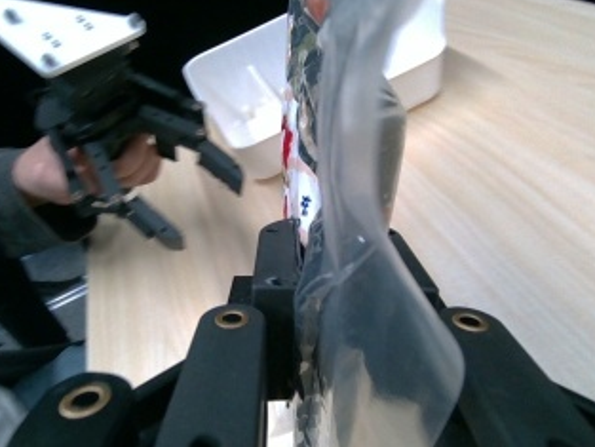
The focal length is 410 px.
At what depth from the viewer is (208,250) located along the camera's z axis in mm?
372

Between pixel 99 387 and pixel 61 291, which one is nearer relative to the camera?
pixel 99 387

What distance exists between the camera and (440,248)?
0.298 meters

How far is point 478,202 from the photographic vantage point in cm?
31.3

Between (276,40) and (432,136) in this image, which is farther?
(276,40)

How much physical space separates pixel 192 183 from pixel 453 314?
0.404 m

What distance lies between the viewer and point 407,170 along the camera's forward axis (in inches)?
14.08

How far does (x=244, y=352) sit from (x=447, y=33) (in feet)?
1.715

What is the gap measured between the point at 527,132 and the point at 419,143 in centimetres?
8.6

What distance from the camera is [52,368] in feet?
1.620

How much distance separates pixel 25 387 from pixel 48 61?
1.448 feet

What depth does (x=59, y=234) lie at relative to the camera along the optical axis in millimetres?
396

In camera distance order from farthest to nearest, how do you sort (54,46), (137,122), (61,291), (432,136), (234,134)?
(61,291) > (234,134) > (432,136) > (137,122) > (54,46)

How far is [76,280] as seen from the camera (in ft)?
5.114

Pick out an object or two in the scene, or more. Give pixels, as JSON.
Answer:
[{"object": "bag", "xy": [339, 175]}]

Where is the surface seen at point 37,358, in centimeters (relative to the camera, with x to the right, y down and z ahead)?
(-33.1, 17.2, 51.0)

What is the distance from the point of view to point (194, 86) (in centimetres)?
43.9

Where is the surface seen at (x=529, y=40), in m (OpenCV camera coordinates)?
(0.240, -0.189, 0.433)
